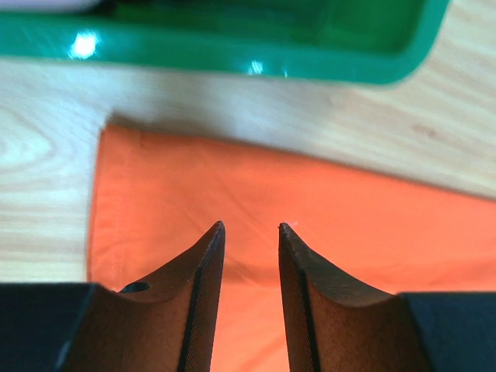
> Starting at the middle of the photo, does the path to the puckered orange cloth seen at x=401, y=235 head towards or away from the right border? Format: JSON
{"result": "towards"}
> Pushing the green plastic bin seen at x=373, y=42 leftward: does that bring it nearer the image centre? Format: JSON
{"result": "yes"}
